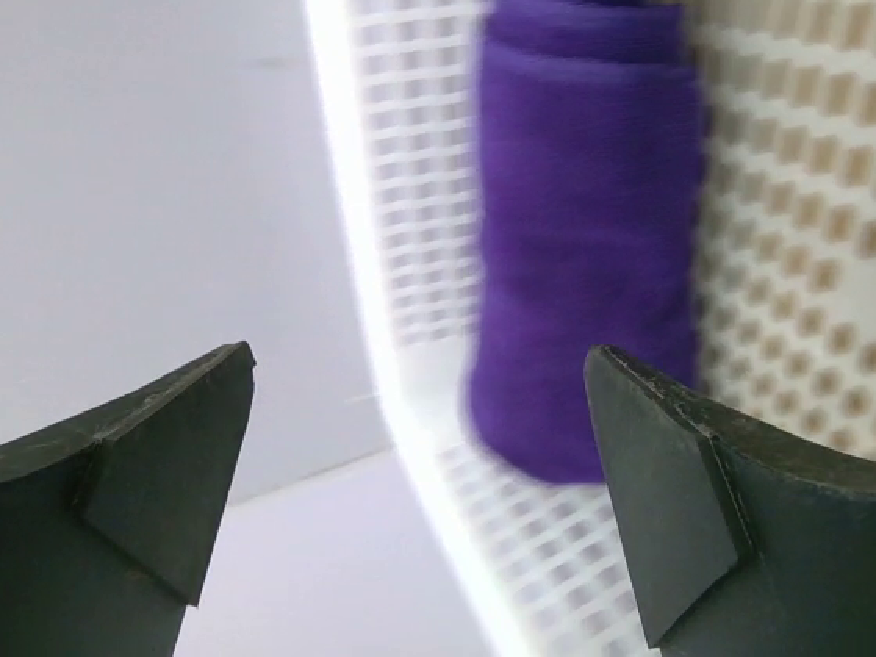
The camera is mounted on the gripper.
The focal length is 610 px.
The side of the gripper that the white basket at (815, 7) is on is the right.
The approach depth from the fingertips to the purple towel at (588, 94) is about 3.0 in.
The lateral correction needed for the purple towel at (588, 94) is to the right.
The approach depth from the fingertips to the white basket is about 2.5 in.
